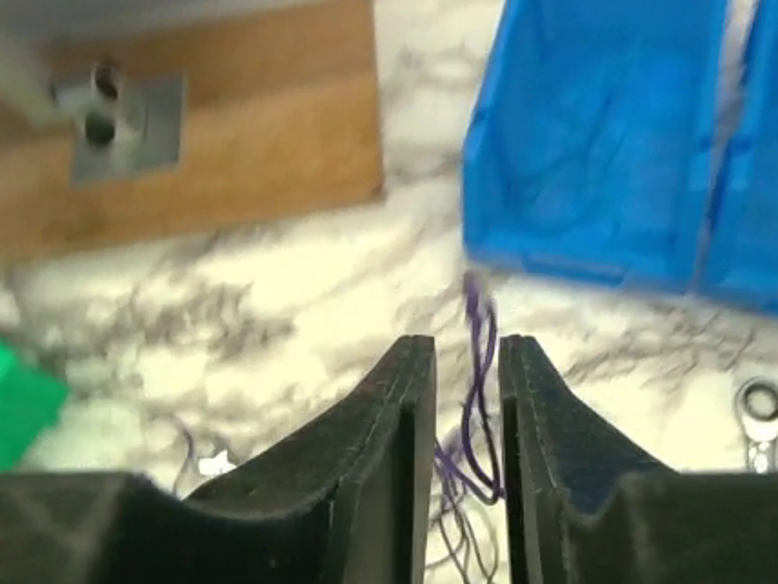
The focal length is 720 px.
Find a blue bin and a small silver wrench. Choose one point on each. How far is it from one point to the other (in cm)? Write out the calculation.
Blue bin: at (591, 131), depth ≈ 56.7 cm
Small silver wrench: at (760, 401), depth ≈ 46.8 cm
Offset in the image plane ≈ 21.8 cm
Depth offset = 56.7 − 46.8 = 9.9 cm
Straight-line distance = √(offset in the image plane² + depth offset²) = √(21.8² + 9.9²) = 23.9 cm
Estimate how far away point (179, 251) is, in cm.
57.3
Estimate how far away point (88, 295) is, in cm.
56.7
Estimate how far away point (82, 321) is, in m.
0.558
